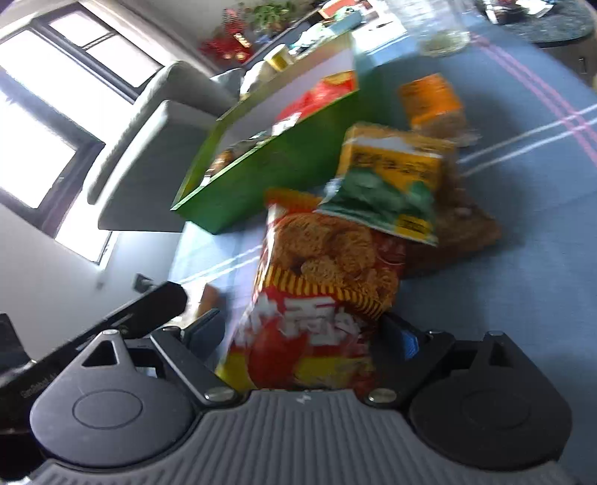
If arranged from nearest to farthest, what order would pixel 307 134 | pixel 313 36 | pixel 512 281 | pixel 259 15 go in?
pixel 512 281
pixel 307 134
pixel 313 36
pixel 259 15

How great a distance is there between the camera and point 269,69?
85.6cm

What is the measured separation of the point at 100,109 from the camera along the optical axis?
1.183 meters

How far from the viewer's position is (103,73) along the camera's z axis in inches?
46.01

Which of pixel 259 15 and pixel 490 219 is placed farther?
pixel 259 15

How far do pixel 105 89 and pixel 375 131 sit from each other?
1.949 meters

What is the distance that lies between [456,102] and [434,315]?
133 mm

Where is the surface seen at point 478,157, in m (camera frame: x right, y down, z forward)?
(0.115, -0.059, 0.147)

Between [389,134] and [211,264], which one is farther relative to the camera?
[211,264]

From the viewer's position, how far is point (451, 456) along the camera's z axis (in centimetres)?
3.5

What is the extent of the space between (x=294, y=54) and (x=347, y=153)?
3.082ft

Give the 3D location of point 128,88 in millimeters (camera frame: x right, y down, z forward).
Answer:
(-1134, -1047, 1325)

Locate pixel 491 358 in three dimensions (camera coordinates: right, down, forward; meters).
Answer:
(0.059, 0.034, 0.067)

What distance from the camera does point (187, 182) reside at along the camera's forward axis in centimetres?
33.3

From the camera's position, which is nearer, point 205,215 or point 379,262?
point 379,262

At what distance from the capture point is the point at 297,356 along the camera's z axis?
0.328 ft

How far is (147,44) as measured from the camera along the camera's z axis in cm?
141.5

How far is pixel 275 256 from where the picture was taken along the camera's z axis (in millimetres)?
105

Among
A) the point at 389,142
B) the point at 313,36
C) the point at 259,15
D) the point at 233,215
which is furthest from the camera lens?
the point at 259,15

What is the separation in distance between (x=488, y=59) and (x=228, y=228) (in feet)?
1.120

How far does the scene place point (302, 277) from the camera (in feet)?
0.341

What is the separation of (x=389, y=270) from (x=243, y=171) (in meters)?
0.175
